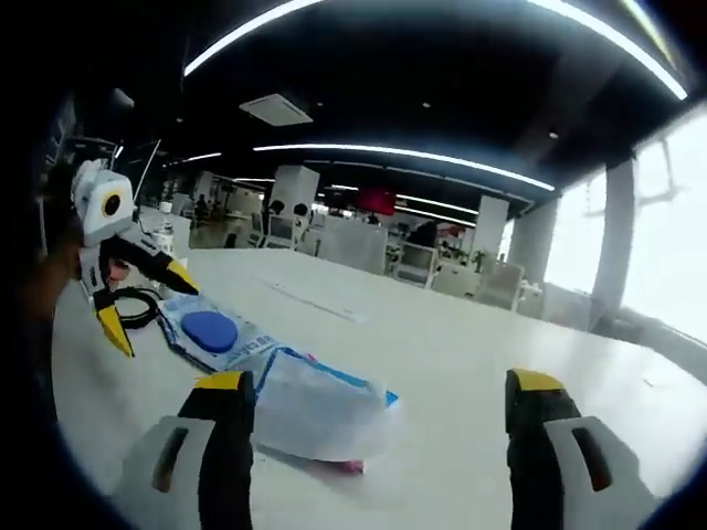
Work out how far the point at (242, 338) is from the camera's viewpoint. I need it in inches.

10.9

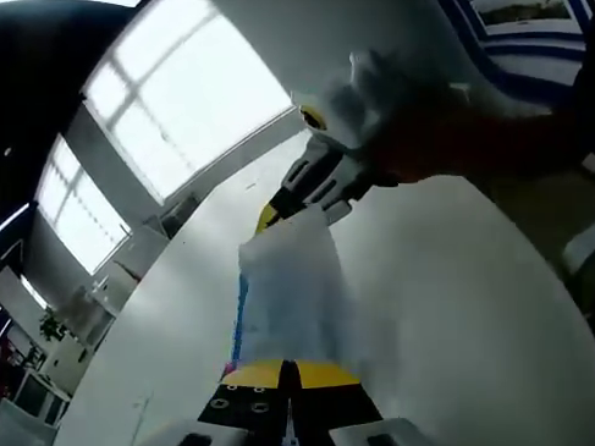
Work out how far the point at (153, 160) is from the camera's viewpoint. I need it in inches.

95.7

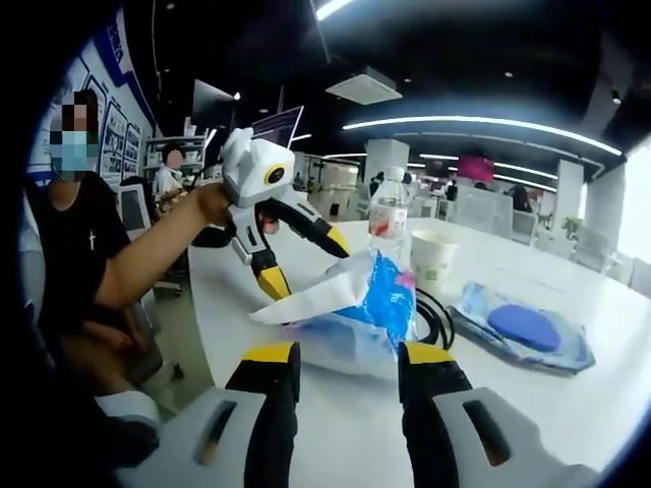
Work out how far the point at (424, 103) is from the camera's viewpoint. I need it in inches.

122.2

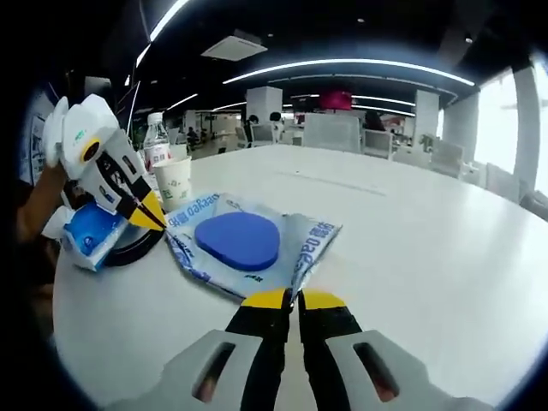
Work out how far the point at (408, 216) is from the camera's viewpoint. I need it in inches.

10.8

